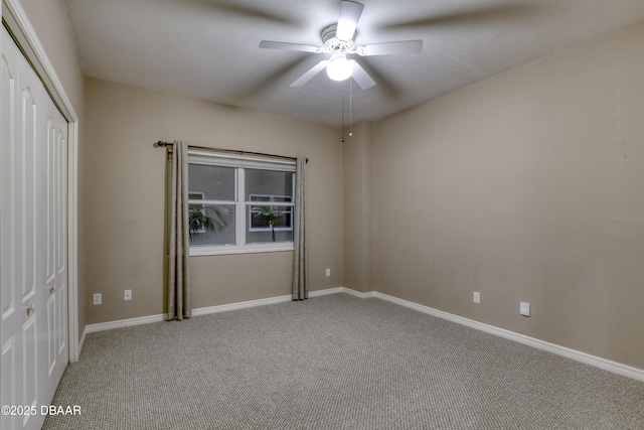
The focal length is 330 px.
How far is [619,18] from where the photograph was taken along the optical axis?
241 centimetres

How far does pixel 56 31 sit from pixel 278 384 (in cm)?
270

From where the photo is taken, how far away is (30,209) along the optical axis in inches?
67.2

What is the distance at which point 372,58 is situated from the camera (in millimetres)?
2986

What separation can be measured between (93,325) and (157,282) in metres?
0.71

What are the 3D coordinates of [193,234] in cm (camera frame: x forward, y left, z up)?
(419, 161, -24)

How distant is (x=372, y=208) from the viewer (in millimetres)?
4898

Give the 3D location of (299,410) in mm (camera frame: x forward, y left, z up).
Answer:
(2055, 139, -1202)

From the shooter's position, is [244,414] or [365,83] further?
[365,83]

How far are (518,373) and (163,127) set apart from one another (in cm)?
417

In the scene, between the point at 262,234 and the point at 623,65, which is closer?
the point at 623,65

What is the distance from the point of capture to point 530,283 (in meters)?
3.10

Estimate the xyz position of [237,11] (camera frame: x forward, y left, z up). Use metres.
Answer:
(2.35, 0.59, 1.43)

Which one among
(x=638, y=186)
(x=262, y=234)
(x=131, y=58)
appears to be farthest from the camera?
(x=262, y=234)

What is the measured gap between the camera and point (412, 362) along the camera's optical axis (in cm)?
273

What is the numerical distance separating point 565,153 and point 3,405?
3885 millimetres

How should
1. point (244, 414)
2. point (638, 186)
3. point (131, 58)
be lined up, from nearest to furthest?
point (244, 414) < point (638, 186) < point (131, 58)

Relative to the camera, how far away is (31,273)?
1.72 m

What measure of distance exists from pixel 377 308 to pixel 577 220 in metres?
2.35

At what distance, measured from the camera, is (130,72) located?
3.28 metres

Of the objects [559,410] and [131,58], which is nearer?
[559,410]

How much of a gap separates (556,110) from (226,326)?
12.4 feet

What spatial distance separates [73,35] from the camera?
8.61ft
